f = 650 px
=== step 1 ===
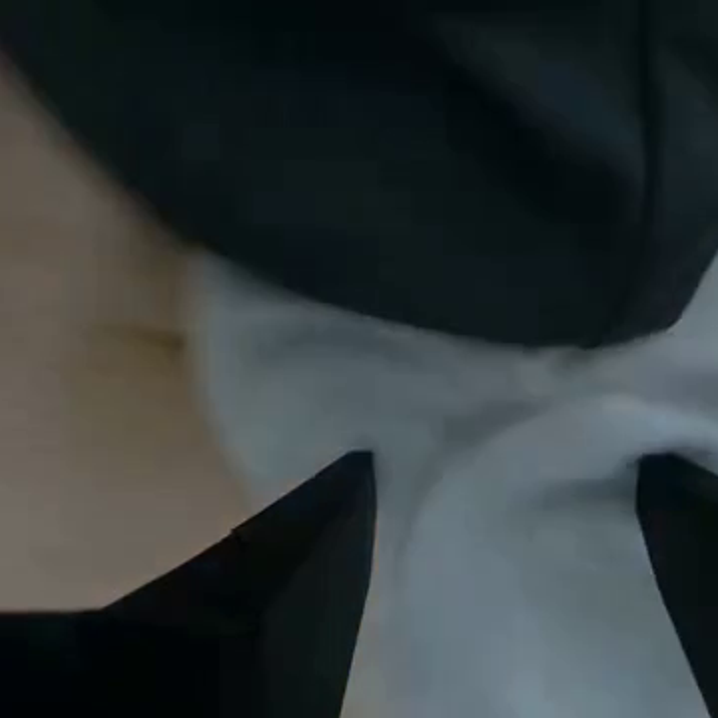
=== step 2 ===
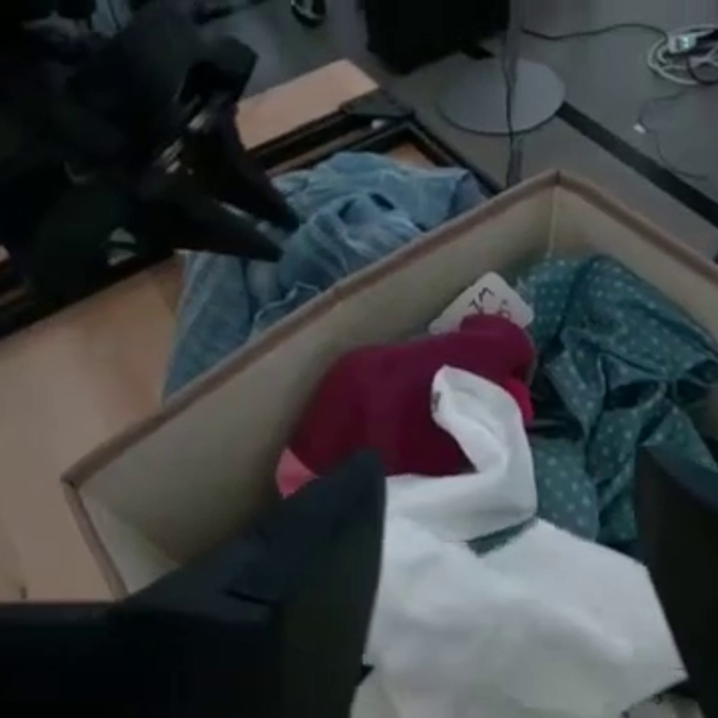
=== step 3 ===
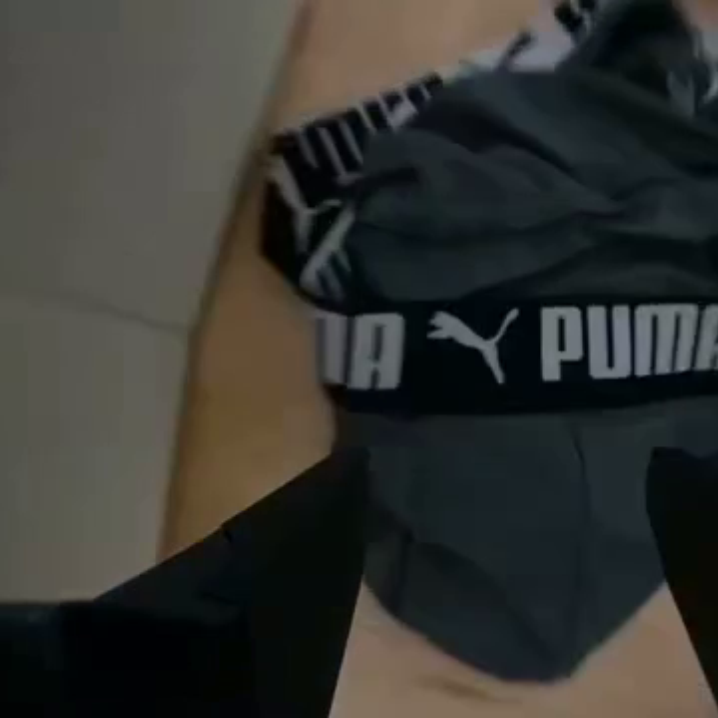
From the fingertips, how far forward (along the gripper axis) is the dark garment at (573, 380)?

around 126 millimetres

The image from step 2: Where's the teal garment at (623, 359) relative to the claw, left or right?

right

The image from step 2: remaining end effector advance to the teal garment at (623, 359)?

around 220 millimetres

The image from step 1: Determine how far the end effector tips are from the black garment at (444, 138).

around 55 millimetres

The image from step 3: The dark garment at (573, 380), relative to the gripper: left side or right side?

right

